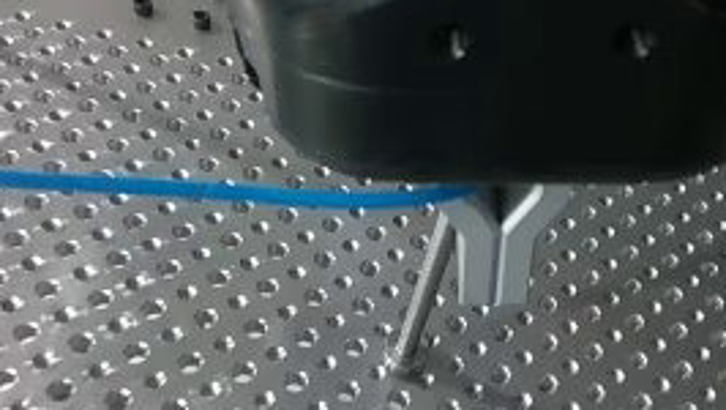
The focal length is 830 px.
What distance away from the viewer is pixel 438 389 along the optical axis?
323 mm

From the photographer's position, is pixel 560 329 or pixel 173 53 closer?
pixel 560 329

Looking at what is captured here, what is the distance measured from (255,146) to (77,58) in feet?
0.320

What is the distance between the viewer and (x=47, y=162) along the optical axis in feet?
1.227

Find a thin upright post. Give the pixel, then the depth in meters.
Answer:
(424, 296), 0.296 meters

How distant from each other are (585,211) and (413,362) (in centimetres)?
12.8

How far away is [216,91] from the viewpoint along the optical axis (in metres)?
0.421

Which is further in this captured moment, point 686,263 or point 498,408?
point 686,263

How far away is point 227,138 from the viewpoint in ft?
1.310

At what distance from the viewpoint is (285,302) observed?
34.1cm

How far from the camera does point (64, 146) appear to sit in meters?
0.381

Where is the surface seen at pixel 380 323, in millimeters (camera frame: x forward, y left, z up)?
(340, -7, -49)

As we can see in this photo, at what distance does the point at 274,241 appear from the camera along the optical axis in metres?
0.361

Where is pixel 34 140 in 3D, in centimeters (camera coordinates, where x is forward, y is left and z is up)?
(38.1, 14.4, 2.8)

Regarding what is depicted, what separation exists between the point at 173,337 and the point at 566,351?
16.0cm

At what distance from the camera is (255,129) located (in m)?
0.404

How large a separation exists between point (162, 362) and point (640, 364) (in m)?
0.197
